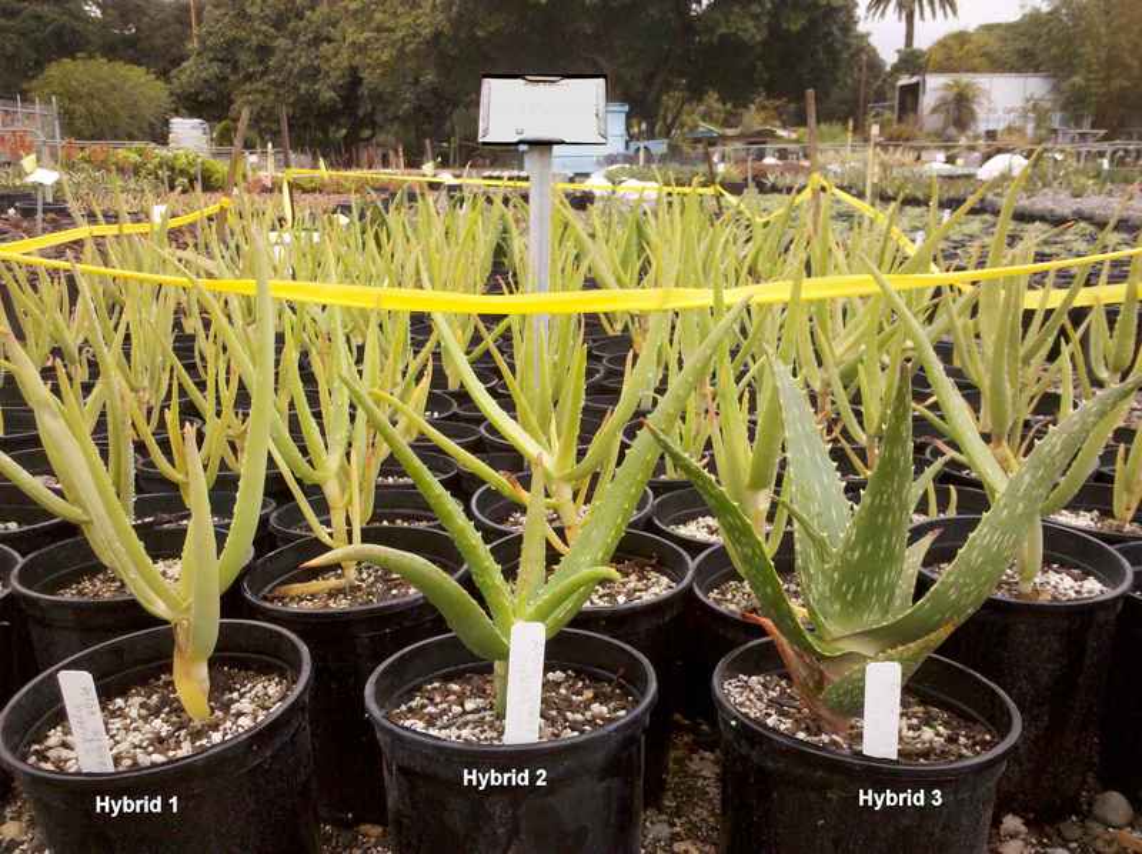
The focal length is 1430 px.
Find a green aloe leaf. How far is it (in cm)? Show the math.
Location: (640, 461)
Endpoints: (557, 581), (743, 302)
Size in the image = sqrt((743 - 557)^2 + (581 - 302)^2) = 335 px
Real size ≈ 20.2 cm
Depth = focal length * real size / size in the image = 1430 * 20.2 / 335 = 86.2 cm
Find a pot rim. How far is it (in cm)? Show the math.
Location: (865, 760)
Endpoints: (717, 706), (1011, 749)
Size in the image = sqrt((1011 - 717)^2 + (749 - 706)^2) = 297 px
Real size ≈ 17.1 cm
Depth = focal length * real size / size in the image = 1430 * 17.1 / 297 = 82.3 cm
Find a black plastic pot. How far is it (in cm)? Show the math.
Location: (1042, 664)
Endpoints: (1045, 524), (1062, 813)
Size in the image = sqrt((1062 - 1045)^2 + (813 - 524)^2) = 289 px
Real size ≈ 20.6 cm
Depth = focal length * real size / size in the image = 1430 * 20.6 / 289 = 101.9 cm
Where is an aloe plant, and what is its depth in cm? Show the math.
Location: (531, 576)
Endpoints: (428, 597), (741, 310)
Size in the image = sqrt((741 - 428)^2 + (597 - 310)^2) = 425 px
Real size ≈ 25.3 cm
Depth = focal length * real size / size in the image = 1430 * 25.3 / 425 = 85.1 cm
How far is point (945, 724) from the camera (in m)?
0.89
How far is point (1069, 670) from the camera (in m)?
1.01
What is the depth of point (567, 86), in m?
1.22
